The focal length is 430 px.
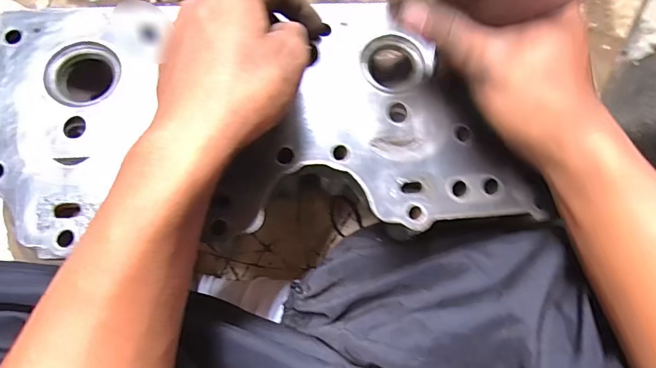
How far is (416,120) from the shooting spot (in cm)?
29.7

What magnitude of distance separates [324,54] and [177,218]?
171 mm

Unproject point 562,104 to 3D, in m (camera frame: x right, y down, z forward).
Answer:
(0.125, -0.042, 0.229)

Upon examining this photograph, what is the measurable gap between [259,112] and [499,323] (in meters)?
0.190

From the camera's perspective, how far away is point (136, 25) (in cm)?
29.9

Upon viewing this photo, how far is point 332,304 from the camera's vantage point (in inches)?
12.84

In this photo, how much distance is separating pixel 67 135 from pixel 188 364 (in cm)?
16.2

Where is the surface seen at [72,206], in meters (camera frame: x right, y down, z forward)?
(-0.154, 0.014, 0.256)

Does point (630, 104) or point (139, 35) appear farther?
point (630, 104)

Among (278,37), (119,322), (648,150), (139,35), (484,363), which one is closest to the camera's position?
(119,322)

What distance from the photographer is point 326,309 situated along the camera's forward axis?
32.9 centimetres

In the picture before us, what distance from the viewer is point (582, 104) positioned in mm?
232

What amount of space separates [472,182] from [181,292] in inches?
7.59

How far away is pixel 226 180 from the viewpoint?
26.6 cm

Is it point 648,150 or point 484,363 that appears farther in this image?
point 648,150

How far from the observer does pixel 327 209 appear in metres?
0.429

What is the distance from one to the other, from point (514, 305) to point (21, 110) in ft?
1.078

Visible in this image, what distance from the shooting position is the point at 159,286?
20.0 centimetres

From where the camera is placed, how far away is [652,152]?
15.45 inches

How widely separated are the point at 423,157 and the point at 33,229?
24.4 centimetres

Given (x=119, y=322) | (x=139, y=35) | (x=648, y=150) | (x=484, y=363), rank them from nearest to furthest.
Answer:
(x=119, y=322) → (x=484, y=363) → (x=139, y=35) → (x=648, y=150)

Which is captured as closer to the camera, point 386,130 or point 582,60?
point 582,60

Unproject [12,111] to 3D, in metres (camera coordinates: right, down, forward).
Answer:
(-0.198, -0.045, 0.267)
